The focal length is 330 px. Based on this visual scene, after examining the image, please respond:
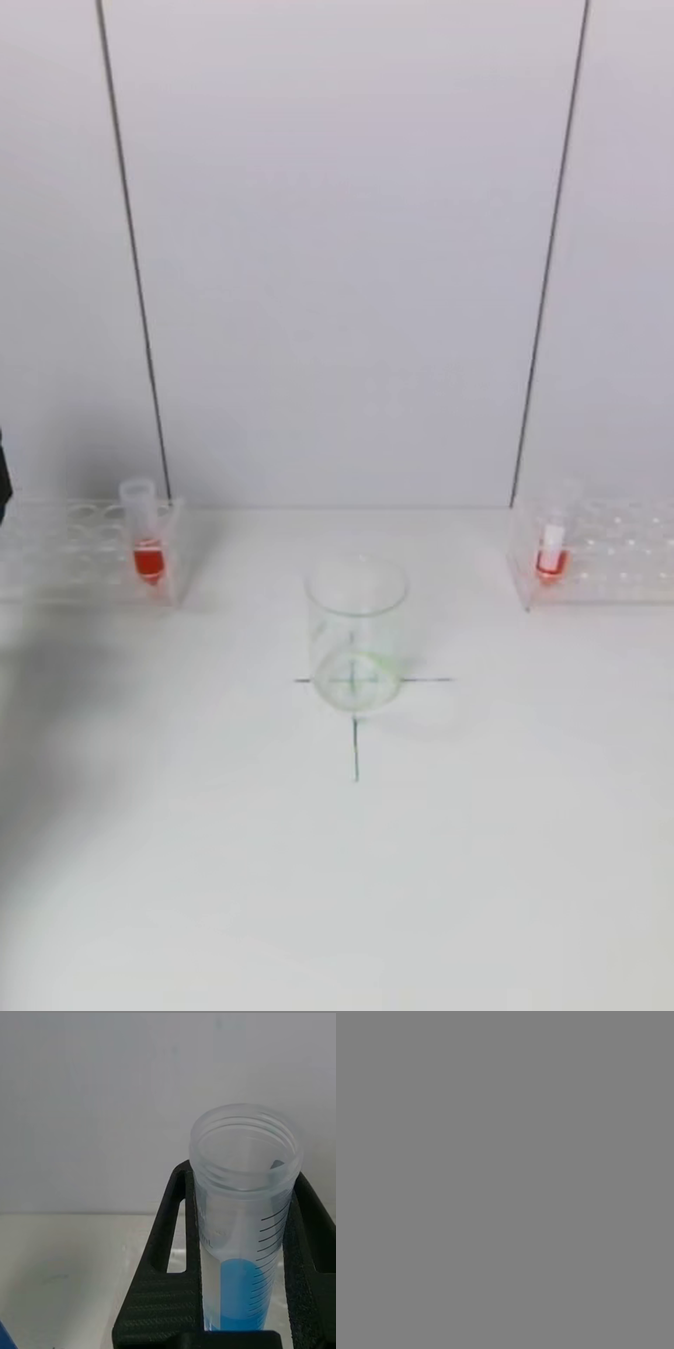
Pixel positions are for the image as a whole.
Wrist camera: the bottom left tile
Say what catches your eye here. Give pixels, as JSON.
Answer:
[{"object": "clear plastic test tube", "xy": [244, 1214]}]

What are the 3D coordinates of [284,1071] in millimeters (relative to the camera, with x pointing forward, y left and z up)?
(220, -80, 75)

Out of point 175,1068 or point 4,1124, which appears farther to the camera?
point 4,1124

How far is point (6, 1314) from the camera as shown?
29.3 centimetres

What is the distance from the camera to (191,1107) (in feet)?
0.82

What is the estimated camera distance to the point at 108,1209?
0.35 m

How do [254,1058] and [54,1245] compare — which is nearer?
[254,1058]

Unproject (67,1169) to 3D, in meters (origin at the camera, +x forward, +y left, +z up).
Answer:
(0.316, 0.089, 0.011)

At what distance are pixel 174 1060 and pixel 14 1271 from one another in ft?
0.78

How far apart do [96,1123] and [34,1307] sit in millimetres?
162

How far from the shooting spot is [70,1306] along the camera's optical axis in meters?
0.29

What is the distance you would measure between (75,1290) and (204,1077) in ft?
0.68

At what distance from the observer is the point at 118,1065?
237 millimetres

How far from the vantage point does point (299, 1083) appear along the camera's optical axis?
0.730 ft

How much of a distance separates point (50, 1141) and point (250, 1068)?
0.578 ft

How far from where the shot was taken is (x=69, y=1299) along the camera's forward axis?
0.29m

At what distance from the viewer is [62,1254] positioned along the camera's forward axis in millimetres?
330

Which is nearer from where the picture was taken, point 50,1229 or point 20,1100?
point 20,1100
